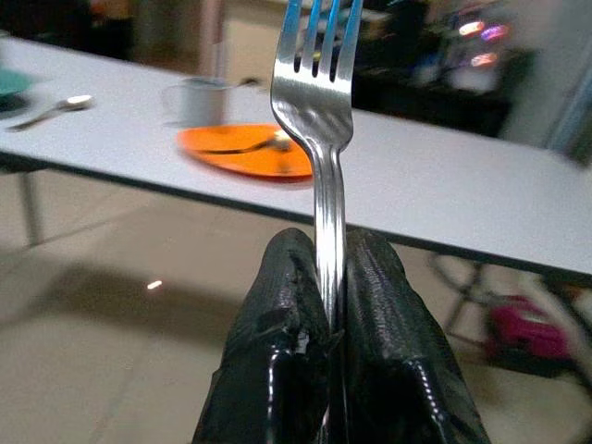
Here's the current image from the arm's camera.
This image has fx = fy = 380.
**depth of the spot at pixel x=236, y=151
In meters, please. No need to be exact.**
0.56 meters.

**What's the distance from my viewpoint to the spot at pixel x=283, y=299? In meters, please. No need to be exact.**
The spot at pixel x=283, y=299 sits about 0.06 meters away.

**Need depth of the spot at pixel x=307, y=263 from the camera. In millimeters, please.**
Close to 73 millimeters.

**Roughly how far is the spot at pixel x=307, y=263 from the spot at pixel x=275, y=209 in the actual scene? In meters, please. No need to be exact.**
~0.36 meters

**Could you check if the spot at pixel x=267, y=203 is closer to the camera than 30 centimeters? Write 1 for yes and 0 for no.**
0

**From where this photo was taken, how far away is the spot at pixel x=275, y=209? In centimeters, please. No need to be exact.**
It's roughly 43 centimeters from the lens.

